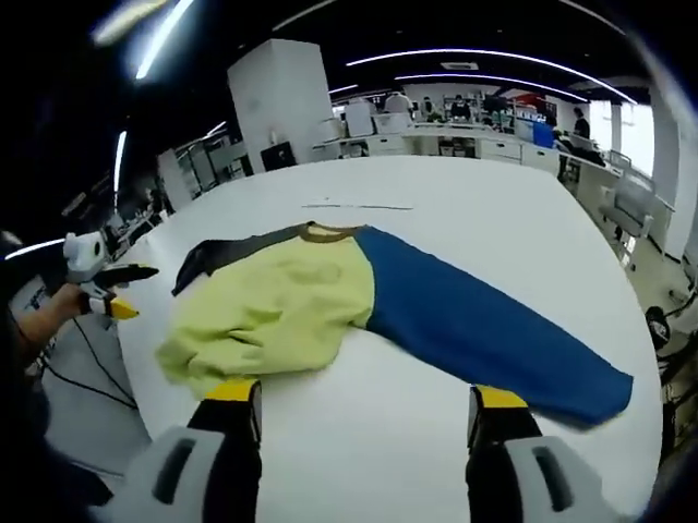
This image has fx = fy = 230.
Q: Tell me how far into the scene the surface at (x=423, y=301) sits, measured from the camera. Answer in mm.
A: 241
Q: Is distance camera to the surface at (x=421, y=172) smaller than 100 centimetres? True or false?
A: true
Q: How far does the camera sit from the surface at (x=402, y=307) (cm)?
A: 23.9
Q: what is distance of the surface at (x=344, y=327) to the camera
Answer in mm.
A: 235
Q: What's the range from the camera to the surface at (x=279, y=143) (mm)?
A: 2422
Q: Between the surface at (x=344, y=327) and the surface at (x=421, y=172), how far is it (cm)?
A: 57.9
